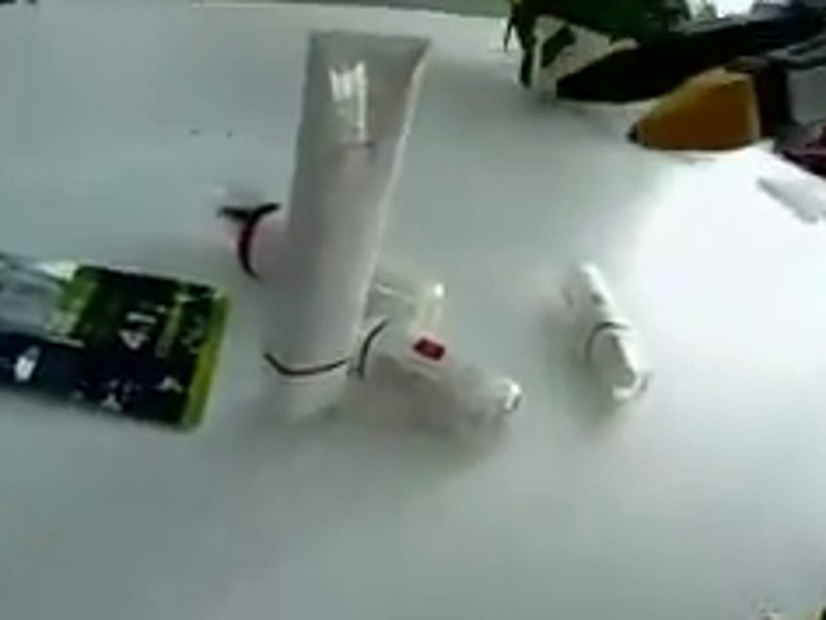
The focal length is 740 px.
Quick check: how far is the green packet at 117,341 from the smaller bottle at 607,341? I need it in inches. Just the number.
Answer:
11.5
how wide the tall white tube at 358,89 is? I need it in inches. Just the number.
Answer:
1.7
